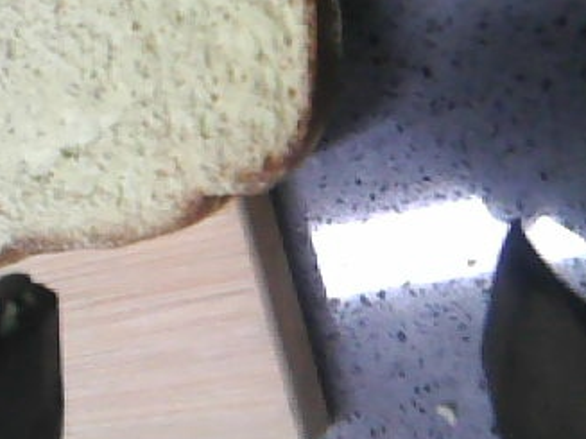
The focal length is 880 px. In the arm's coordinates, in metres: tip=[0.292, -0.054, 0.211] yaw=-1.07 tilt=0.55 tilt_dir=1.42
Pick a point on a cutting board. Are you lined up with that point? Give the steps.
Cutting board: pixel (189, 366)
Going straight down, the gripper lands at: (461, 208)
Gap right in the picture ≈ -0.067 m
Gap up in the picture ≈ -0.042 m
Picture right, in the arm's axes = (cos(yaw), sin(yaw)) = (cos(-1.07), sin(-1.07)) = (0.480, -0.877)
Picture up, in the arm's axes = (-sin(yaw), cos(yaw)) = (0.877, 0.480)
Move = gap right · picture right + gap up · picture up = -0.067 · (0.480, -0.877) + (-0.042) · (0.877, 0.480) = (-0.069, 0.039) m
New position = tip + move = (0.292, -0.054) + (-0.069, 0.039) = (0.223, -0.015) m
Distance to move = √((-0.069)² + 0.039²) = 0.079 m
Lined up (within 0.02 m)? 0.079 ≥ 0.02, so no
